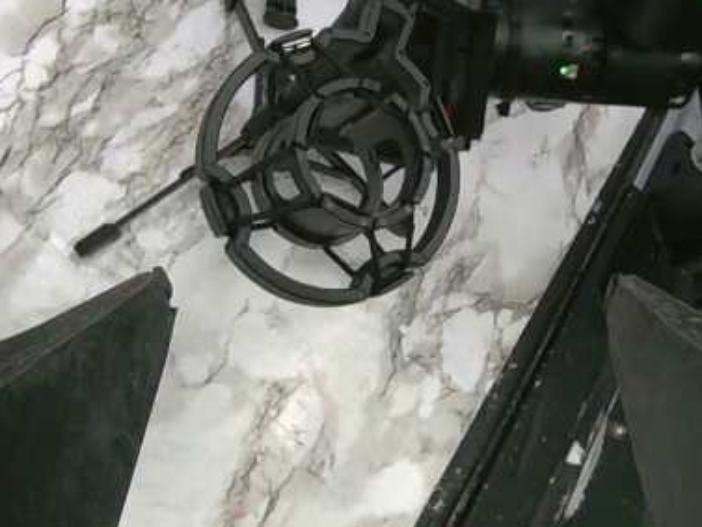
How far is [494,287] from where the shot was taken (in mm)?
500

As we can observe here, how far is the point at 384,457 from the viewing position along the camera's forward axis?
0.44 metres

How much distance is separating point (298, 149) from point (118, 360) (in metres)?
0.13

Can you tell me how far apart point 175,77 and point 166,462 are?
216 mm

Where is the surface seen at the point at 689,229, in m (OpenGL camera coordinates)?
(0.265, 0.026, -0.548)

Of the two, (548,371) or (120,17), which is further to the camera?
(548,371)

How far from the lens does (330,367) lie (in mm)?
434

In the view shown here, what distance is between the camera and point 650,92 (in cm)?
33.8

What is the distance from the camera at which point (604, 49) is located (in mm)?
327

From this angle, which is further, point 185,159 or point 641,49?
point 185,159

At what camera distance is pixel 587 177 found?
0.57 meters

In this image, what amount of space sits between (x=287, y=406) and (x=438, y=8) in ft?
0.76

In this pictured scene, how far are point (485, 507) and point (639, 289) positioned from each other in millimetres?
360

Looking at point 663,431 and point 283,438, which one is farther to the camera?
point 283,438

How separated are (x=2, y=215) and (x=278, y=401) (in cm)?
17.1

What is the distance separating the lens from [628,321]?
13.3cm

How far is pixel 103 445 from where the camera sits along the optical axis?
0.414 feet

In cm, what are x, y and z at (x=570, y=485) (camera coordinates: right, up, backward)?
(14.7, -14.8, -48.8)

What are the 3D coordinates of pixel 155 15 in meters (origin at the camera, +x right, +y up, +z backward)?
(-0.117, 0.149, -0.438)

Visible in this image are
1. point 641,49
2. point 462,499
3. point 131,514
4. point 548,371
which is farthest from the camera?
point 548,371

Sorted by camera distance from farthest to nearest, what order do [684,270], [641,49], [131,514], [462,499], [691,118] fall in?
[691,118] → [684,270] → [462,499] → [131,514] → [641,49]

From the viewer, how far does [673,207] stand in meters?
0.56

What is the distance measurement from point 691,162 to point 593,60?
0.34 metres
